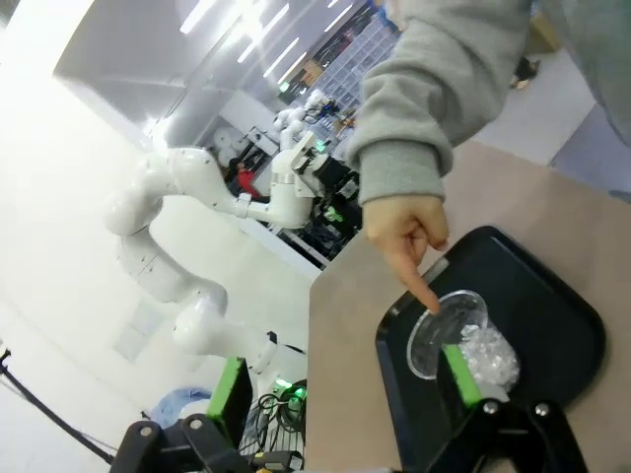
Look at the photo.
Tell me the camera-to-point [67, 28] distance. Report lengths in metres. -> Around 1.37 m.
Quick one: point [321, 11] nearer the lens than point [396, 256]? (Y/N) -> N.
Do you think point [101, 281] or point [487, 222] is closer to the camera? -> Point [487, 222].
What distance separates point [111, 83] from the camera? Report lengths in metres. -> Around 2.18 m.
